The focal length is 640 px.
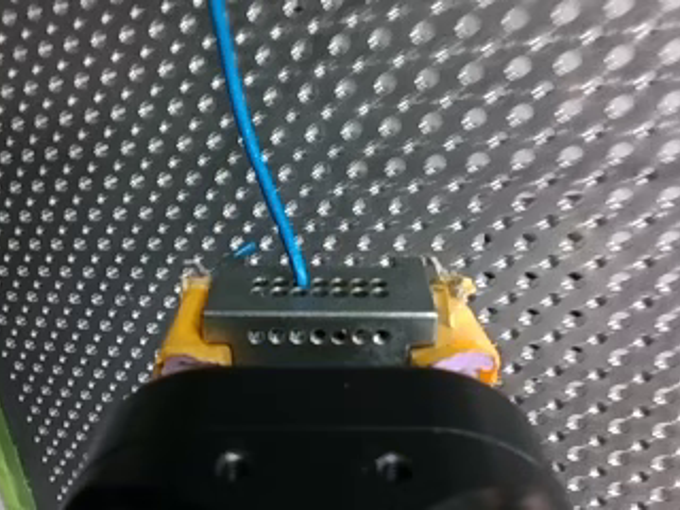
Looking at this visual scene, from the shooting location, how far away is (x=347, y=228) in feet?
1.169

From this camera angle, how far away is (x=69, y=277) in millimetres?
453

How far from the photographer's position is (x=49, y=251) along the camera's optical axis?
0.449 meters

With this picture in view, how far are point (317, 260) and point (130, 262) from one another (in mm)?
139

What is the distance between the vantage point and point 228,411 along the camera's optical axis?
8.4 centimetres

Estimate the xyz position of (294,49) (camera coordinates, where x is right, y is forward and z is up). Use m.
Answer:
(-0.023, 0.329, 0.105)

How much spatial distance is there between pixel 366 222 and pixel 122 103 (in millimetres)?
164

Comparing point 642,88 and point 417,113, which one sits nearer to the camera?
point 642,88

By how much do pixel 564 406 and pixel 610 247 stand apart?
95 millimetres

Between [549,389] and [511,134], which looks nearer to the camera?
[511,134]

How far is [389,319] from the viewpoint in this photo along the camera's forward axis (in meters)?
0.120

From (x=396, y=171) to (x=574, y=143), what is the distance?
0.086 meters

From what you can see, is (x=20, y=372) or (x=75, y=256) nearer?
(x=75, y=256)

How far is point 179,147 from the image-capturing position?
376mm

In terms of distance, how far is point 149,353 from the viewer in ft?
1.491

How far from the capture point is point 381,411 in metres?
0.085

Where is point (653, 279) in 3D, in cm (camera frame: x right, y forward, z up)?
(14.9, 30.9, -1.2)
